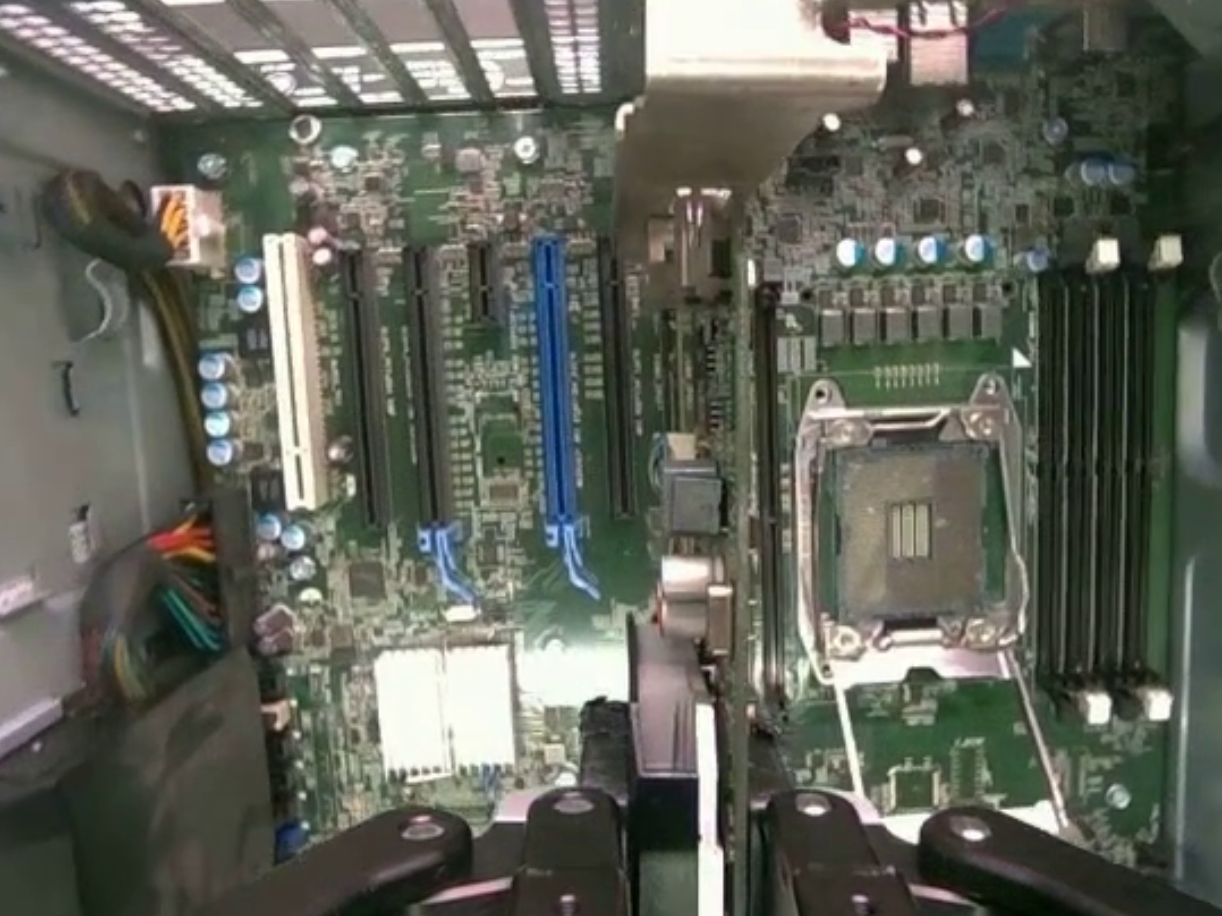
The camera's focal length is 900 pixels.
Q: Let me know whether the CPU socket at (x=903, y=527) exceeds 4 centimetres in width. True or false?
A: True.
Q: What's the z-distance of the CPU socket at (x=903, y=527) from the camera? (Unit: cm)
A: 29.9 centimetres.
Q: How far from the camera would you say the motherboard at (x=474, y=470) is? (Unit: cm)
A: 29.3 centimetres.
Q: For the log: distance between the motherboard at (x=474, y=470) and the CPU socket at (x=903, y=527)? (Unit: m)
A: 0.144 metres.
